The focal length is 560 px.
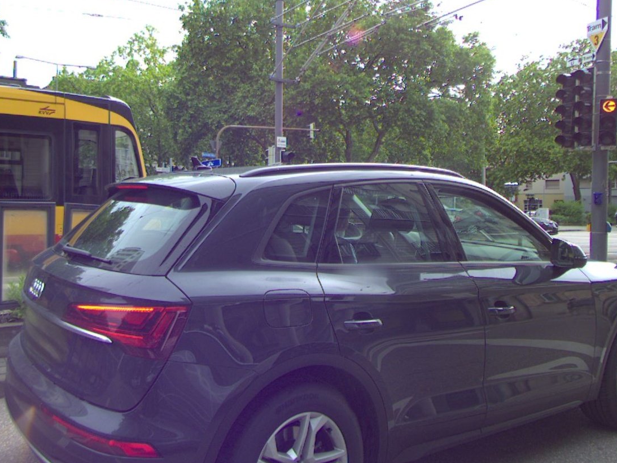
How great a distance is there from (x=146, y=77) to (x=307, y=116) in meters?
18.6

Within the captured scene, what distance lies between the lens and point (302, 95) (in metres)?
36.9

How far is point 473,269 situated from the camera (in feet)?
10.0

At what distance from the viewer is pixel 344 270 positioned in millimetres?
3760

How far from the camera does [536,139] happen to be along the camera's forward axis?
76.8m

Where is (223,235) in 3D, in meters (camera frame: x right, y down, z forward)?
(-0.35, 0.02, 2.27)

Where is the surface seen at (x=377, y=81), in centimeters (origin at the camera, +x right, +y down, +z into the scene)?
(443, -951, 3729)

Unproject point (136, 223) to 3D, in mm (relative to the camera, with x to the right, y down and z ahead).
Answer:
(-954, -42, 2993)

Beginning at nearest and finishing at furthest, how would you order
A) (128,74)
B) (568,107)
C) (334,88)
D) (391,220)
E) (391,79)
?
(391,220), (568,107), (334,88), (391,79), (128,74)

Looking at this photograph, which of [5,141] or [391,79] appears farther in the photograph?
[391,79]

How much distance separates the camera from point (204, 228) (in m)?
2.19

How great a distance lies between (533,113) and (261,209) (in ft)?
267

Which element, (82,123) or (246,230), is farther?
(82,123)

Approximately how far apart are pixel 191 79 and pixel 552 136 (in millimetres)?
40814

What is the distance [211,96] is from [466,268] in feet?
169

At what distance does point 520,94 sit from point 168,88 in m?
52.6

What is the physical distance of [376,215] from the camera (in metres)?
3.22

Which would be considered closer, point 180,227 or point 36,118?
point 180,227

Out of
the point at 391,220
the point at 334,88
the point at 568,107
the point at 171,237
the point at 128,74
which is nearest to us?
the point at 171,237

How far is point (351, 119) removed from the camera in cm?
3727

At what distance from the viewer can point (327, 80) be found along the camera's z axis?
3550 cm

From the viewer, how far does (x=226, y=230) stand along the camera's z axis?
89.1 inches

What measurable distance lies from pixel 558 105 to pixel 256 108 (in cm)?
3242
